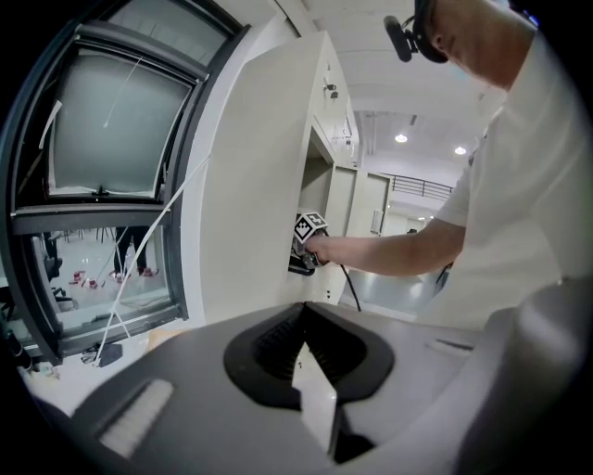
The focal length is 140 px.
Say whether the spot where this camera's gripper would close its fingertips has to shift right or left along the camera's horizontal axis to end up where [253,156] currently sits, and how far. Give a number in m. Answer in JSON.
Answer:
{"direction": "left", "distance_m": 0.135}

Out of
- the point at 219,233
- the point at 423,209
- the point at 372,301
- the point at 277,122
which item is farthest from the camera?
the point at 423,209

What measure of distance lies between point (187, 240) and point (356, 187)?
812 millimetres

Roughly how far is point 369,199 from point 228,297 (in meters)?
0.649

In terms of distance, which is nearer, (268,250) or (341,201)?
(268,250)

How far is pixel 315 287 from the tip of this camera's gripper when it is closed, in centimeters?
56.4

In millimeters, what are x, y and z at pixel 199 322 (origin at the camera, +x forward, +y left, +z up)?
(607, 550, -480)

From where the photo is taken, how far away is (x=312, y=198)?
1.909 ft

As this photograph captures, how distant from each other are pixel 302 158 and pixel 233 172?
0.773ft

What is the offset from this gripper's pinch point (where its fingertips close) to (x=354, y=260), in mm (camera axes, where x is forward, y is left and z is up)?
(243, -140, -11)

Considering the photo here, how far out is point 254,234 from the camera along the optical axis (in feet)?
1.167

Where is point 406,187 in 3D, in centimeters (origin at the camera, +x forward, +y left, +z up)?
(443.4, -413.3, 185.9)

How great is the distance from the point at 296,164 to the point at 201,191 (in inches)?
17.41

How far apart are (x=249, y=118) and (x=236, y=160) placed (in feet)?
0.499

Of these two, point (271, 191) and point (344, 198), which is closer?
point (271, 191)

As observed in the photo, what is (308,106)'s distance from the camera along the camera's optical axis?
10.56 inches

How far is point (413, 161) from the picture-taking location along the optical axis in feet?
12.990

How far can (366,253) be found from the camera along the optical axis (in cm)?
33.3

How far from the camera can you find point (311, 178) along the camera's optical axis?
1.898 feet

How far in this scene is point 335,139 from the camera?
1.573 feet

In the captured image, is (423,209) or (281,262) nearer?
(281,262)

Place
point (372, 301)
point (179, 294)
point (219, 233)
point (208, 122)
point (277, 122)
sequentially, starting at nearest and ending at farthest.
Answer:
point (277, 122) → point (219, 233) → point (208, 122) → point (179, 294) → point (372, 301)

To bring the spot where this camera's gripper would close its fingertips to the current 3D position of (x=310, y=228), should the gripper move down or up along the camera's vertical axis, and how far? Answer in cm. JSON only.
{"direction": "up", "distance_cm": 7.5}

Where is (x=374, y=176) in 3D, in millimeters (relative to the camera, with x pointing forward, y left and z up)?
(511, -314, 246)

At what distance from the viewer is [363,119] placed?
323.1 cm

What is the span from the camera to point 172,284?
648mm

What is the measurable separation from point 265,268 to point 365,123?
519.5 centimetres
